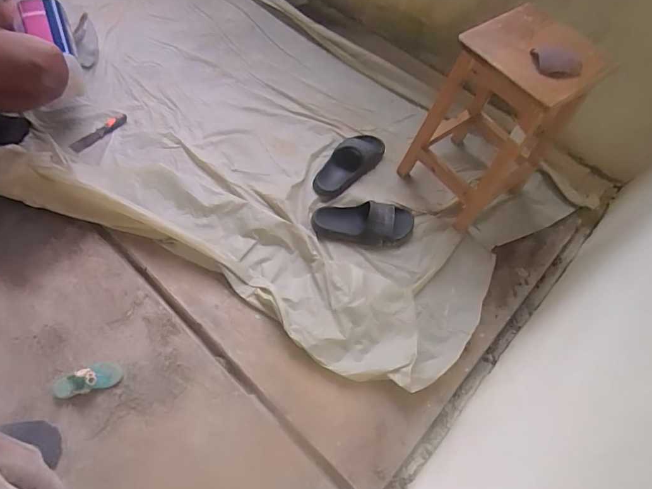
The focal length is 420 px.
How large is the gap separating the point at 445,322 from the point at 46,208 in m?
1.214

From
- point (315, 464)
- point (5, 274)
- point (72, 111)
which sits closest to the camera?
point (315, 464)

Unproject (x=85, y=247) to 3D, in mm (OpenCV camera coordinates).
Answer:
(-692, 9, 1182)

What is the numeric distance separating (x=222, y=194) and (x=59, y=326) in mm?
575

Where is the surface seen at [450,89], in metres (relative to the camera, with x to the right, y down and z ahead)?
(0.320, -0.399, 1.105)

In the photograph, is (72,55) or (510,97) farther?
(72,55)

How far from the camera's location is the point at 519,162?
51.80 inches

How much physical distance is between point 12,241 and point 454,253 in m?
1.310

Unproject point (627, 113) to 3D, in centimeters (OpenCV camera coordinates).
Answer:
(97.1, -42.0, 140.0)

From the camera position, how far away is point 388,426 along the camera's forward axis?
1.025 meters

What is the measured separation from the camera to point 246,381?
3.450 ft

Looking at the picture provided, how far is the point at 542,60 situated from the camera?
975mm

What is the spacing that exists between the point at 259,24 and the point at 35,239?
1.240m

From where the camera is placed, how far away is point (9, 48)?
1018mm

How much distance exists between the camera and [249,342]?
3.600 feet

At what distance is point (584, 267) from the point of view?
1.217 meters

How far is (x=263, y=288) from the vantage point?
45.25 inches

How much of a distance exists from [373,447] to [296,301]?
1.350ft

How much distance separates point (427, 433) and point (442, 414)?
0.067 meters

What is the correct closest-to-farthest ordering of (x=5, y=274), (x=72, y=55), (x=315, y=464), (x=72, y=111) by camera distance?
(x=315, y=464) < (x=5, y=274) < (x=72, y=55) < (x=72, y=111)

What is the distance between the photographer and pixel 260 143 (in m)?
1.456

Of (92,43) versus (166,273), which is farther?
(92,43)
